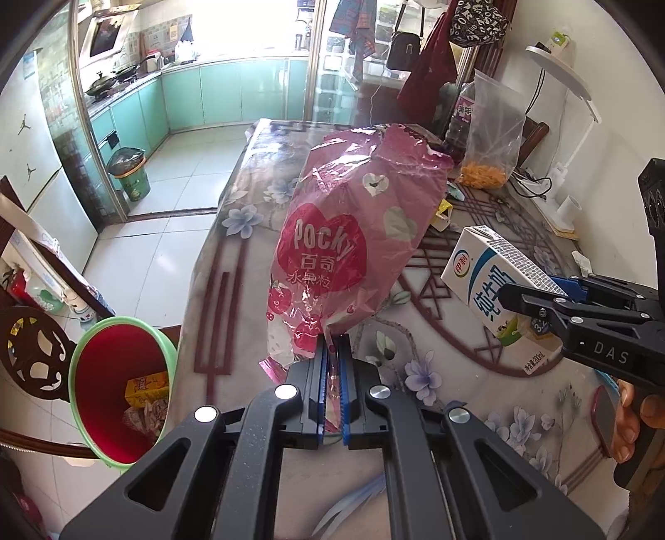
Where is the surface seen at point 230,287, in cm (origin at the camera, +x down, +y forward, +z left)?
(0.8, 27.9, 11.8)

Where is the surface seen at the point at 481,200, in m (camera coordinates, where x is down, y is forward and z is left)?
(-0.171, 0.466, -0.321)

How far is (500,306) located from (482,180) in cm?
45.7

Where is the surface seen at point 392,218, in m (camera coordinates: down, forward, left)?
(-0.022, 0.090, -0.021)

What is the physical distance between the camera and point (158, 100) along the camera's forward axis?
1.542 meters

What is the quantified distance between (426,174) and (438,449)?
92mm

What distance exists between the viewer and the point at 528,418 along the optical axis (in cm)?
22.0

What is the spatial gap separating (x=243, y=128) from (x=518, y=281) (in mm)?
2616

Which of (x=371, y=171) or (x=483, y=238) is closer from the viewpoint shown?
(x=371, y=171)

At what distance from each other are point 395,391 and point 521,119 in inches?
26.45

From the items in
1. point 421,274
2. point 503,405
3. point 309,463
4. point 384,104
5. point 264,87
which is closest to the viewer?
point 309,463

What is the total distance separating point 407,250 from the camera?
0.093 m

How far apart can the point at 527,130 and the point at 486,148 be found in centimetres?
44.3

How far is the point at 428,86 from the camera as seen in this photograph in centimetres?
76.5

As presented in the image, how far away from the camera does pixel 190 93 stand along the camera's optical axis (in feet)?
5.514

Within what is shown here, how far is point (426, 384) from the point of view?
0.242 m

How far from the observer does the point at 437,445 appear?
0.061m

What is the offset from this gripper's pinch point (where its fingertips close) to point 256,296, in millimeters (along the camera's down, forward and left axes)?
(-16, 146, 85)

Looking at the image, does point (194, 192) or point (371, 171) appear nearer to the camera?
point (371, 171)

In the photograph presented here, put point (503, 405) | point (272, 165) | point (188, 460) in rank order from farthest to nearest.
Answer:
point (272, 165)
point (503, 405)
point (188, 460)

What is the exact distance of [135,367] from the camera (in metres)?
0.379

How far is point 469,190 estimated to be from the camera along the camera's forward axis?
480mm

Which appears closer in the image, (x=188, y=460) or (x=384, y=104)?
(x=188, y=460)

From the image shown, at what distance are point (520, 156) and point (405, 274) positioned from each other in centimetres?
77.2

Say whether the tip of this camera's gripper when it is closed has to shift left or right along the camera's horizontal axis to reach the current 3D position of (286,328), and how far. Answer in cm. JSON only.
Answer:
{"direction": "left", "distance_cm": 2.3}

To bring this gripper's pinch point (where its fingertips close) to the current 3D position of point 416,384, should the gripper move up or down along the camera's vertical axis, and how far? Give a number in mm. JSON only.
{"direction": "down", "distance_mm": 74}

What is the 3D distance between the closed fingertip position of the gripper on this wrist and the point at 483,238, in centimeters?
13.1
